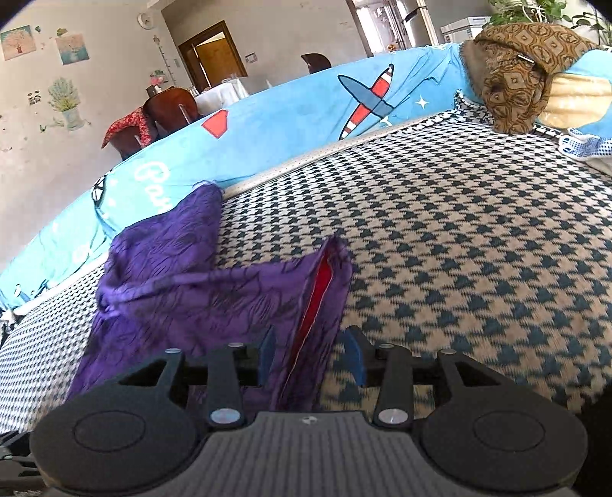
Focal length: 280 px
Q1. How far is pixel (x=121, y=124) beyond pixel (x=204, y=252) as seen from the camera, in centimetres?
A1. About 97.5 centimeters.

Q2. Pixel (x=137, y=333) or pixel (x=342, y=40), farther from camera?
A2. Pixel (x=342, y=40).

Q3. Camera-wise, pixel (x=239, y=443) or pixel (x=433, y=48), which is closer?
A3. Pixel (x=239, y=443).

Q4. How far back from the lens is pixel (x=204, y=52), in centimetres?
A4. About 322.1 centimeters.

